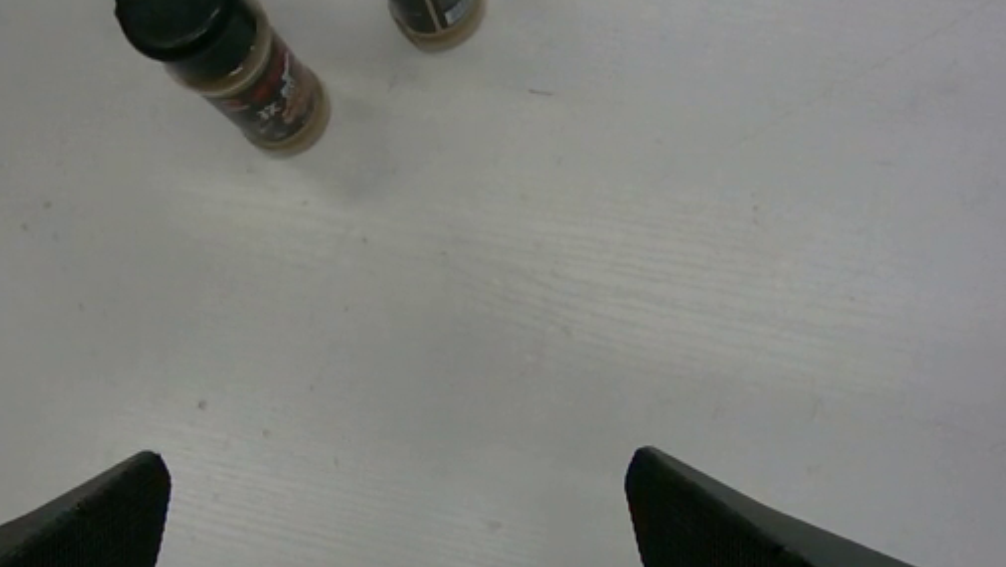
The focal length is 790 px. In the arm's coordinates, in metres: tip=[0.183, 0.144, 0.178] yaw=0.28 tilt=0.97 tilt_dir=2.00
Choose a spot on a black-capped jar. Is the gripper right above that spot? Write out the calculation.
Black-capped jar: pixel (183, 10)
Where the gripper would land: (498, 433)
Error right in the picture: about -0.081 m
Error up in the picture: about 0.130 m
Picture right, in the arm's axes = (cos(yaw), sin(yaw)) = (cos(0.28), sin(0.28)) = (0.961, 0.276)
Picture up, in the arm's axes = (-sin(yaw), cos(yaw)) = (-0.276, 0.961)
Move = error right * picture right + error up * picture up = -0.081 * (0.961, 0.276) + 0.130 * (-0.276, 0.961) = (-0.114, 0.103) m
New position = tip + move = (0.183, 0.144) + (-0.114, 0.103) = (0.069, 0.247) m
Distance to move = sqrt((-0.114)^2 + 0.103^2) = 0.154 m
Lined up (within 0.02 m)? 0.154 >= 0.02, so no
